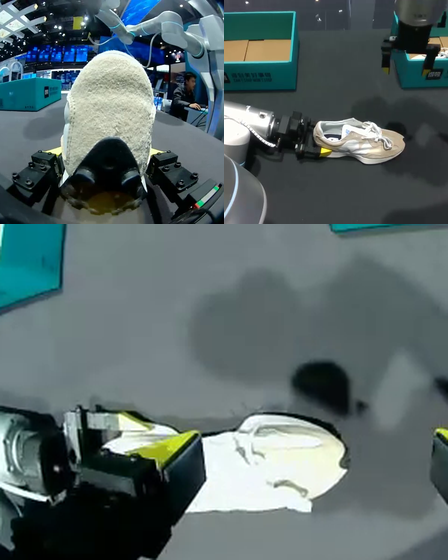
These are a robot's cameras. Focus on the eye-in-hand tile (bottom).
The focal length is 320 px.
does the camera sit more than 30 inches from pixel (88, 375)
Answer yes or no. No
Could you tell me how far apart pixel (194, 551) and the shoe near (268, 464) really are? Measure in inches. 8.2 inches
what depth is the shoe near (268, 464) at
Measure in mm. 331 millimetres
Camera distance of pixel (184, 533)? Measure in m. 0.426 metres
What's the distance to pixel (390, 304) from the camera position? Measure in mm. 332 millimetres
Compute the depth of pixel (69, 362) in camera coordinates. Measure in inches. 17.4 inches
